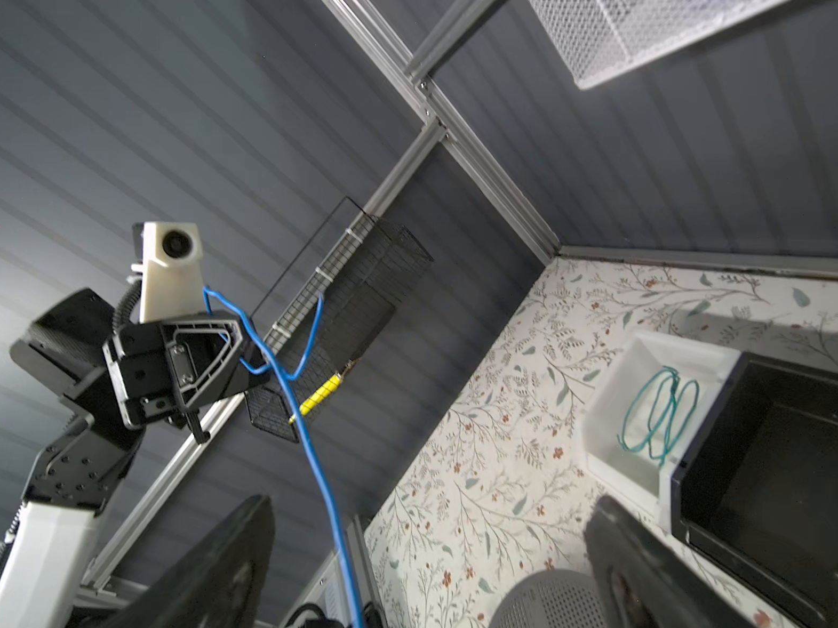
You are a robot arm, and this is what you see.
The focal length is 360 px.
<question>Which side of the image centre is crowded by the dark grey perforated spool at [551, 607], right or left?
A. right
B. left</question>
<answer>A.</answer>
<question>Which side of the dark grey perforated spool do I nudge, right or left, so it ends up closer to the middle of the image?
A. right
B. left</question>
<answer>A.</answer>
